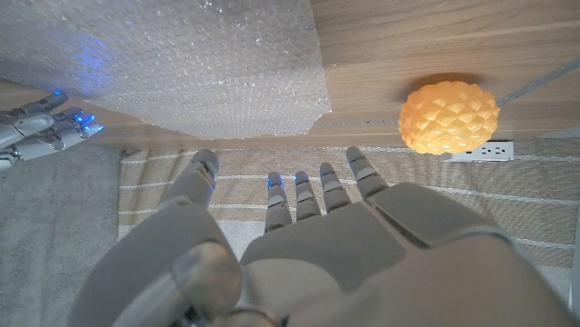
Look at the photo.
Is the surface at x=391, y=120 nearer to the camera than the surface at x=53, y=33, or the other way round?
the surface at x=53, y=33

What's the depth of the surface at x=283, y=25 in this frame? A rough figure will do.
7 in

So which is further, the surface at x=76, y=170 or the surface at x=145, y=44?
the surface at x=76, y=170

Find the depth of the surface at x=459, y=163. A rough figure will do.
25 in

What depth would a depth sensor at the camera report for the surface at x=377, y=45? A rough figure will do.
8 in

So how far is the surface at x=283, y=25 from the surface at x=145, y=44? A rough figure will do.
6 in

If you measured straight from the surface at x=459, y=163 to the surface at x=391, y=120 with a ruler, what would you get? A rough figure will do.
15 in

